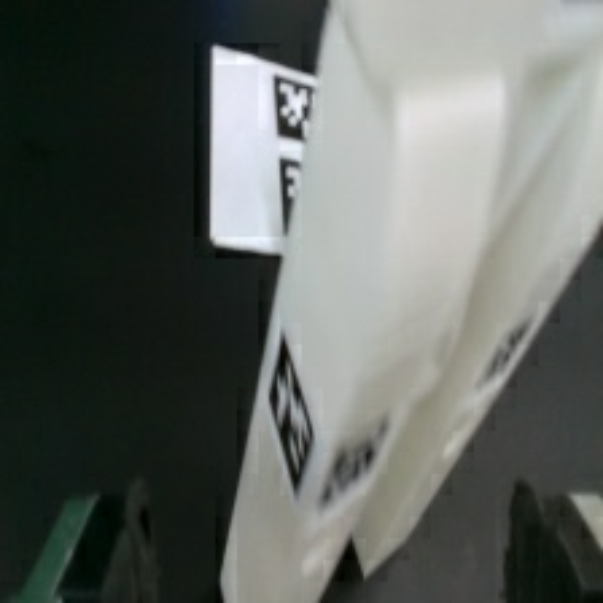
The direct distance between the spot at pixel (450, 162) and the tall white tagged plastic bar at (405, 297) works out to 0.018 m.
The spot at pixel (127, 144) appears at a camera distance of 0.295 m.
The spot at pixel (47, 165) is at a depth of 0.269 m.
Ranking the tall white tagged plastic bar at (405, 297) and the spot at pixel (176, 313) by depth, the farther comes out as the spot at pixel (176, 313).
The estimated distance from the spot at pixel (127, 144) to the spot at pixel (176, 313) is 0.089 m.
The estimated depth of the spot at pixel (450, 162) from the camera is 0.083 m.
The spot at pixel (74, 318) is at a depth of 0.235 m.
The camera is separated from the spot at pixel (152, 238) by 0.270 m.
